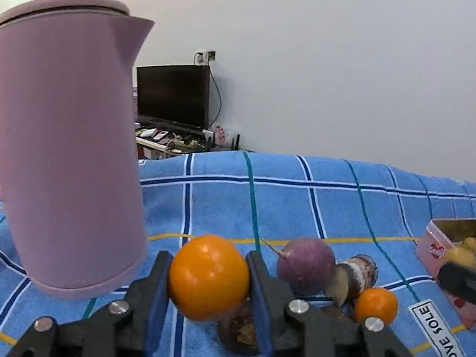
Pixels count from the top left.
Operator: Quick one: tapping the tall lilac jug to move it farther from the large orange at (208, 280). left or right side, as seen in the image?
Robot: Right
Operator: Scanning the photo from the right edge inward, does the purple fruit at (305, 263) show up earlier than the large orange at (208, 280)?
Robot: Yes
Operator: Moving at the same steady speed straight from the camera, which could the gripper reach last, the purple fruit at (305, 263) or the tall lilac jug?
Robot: The purple fruit
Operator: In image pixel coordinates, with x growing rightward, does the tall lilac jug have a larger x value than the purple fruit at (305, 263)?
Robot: No
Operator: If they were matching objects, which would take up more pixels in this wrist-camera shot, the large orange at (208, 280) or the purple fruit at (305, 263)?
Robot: The large orange
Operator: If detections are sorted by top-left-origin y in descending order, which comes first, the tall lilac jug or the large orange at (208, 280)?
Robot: The large orange
